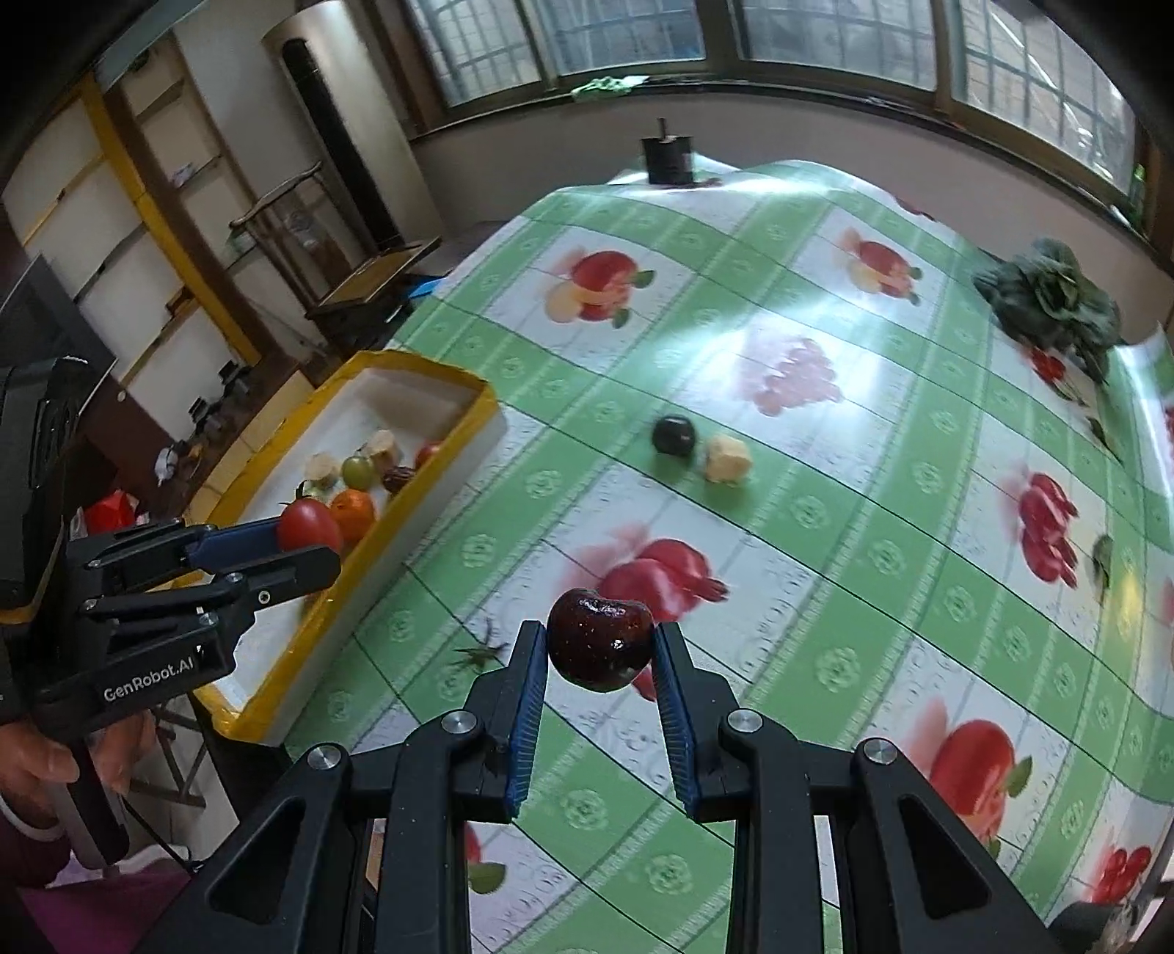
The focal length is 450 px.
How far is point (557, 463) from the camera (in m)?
0.294
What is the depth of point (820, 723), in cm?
17.9
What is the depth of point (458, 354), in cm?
36.9
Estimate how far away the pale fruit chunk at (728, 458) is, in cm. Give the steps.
Physical size: about 2.7 cm
Edges: (727, 482), (730, 435)
Apparent size = sqrt((730 - 727)^2 + (482 - 435)^2) = 47 px
Depth = focal length * physical size / apparent size = 450 * 2.7 / 47 = 25.9 cm
